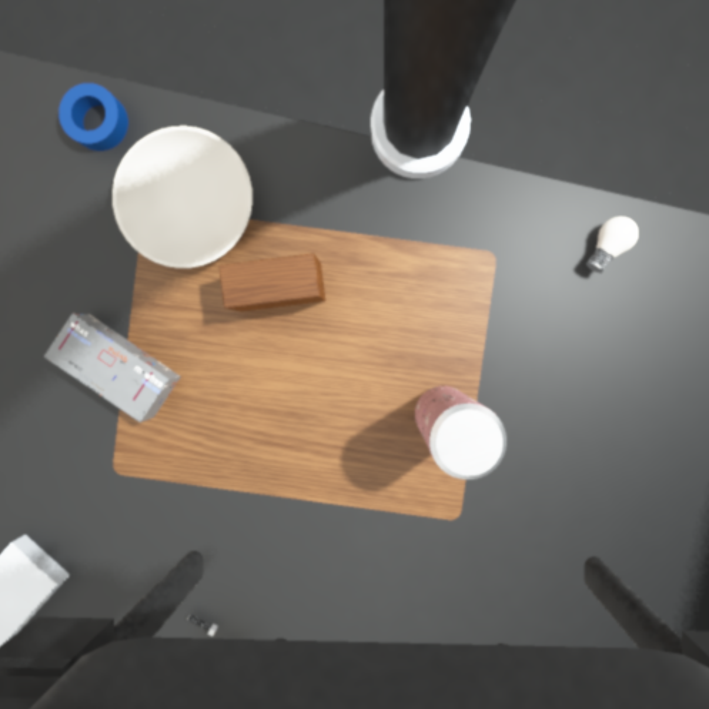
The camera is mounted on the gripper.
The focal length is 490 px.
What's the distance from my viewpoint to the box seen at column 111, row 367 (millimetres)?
449
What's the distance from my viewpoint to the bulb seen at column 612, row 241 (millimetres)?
430
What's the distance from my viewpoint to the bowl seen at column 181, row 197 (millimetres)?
467
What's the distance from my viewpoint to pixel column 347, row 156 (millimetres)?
464
